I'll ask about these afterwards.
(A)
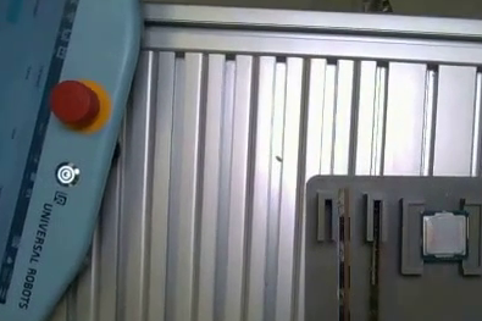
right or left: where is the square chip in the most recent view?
Right.
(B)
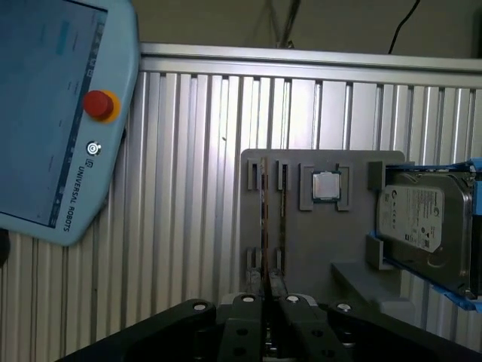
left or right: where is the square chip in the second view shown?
Right.
